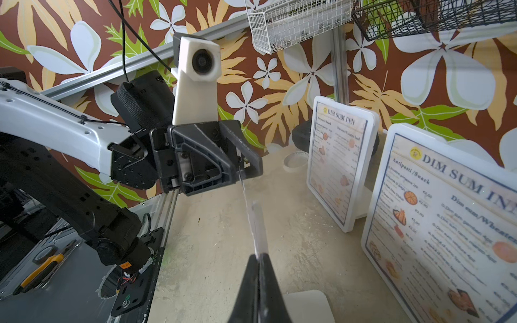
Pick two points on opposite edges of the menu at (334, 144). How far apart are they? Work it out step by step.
Actual span: about 19.7 cm
Edges: (323, 202), (342, 110)
Span in pixels = sqrt((342 - 323)^2 + (202 - 110)^2) = 94 px
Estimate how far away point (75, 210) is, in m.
0.335
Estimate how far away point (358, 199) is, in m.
0.316
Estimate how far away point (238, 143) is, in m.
0.174
